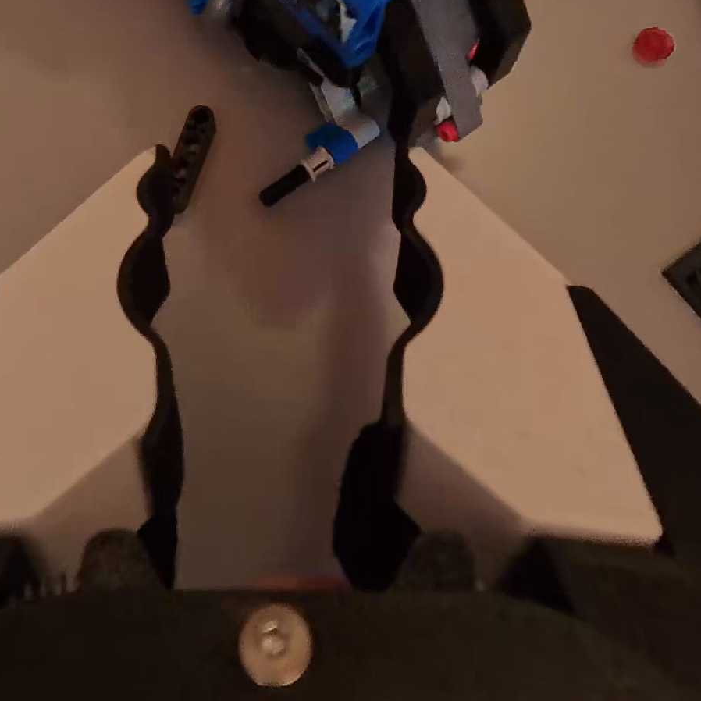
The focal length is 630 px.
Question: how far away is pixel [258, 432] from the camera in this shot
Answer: 0.168 m

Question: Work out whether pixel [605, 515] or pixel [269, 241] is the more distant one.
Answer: pixel [269, 241]

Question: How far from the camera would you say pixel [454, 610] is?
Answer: 0.059 m

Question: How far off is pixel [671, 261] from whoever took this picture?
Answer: 0.186 m

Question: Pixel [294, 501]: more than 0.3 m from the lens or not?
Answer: no

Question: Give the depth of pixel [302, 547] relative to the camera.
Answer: 0.167 m

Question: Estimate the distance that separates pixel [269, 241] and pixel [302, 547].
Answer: 0.077 m

